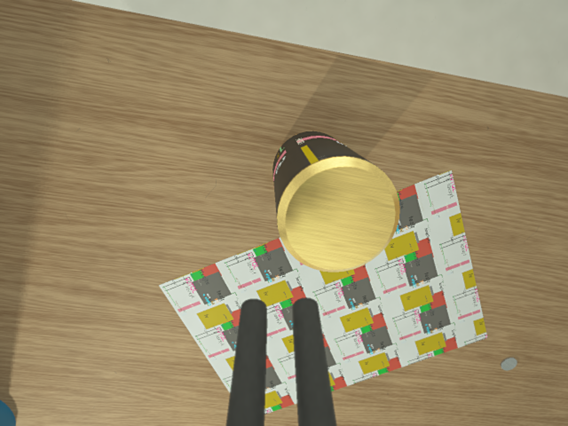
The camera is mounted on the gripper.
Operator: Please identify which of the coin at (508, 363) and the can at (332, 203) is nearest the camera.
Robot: the can
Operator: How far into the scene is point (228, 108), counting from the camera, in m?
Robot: 0.258 m
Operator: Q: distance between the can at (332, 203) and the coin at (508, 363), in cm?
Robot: 36.7 cm
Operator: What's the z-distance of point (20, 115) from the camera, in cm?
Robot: 25.2 cm
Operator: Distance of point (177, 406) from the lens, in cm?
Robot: 37.1 cm
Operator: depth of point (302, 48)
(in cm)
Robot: 24.6 cm
